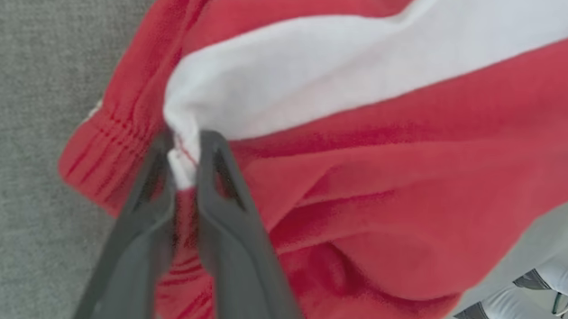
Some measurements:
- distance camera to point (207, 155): 0.09 m.
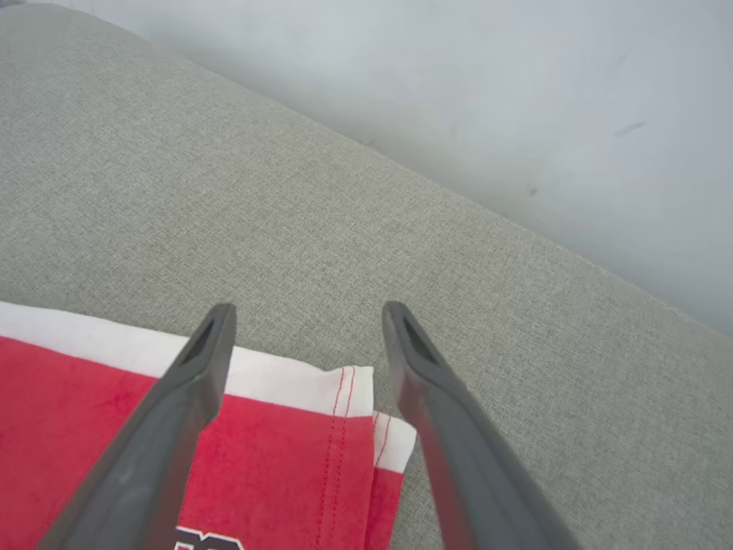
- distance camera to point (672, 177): 0.28 m.
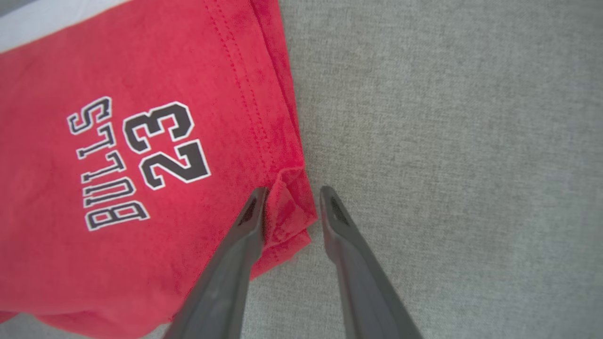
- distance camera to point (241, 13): 0.10 m.
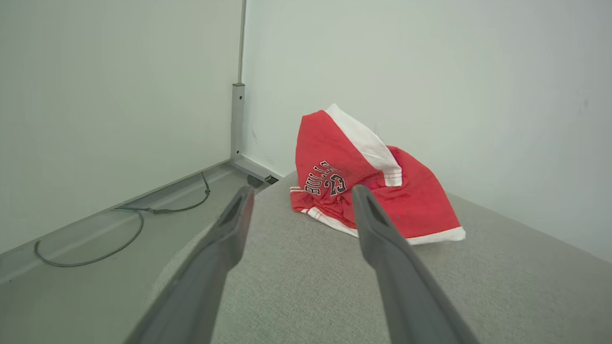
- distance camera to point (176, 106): 0.70 m.
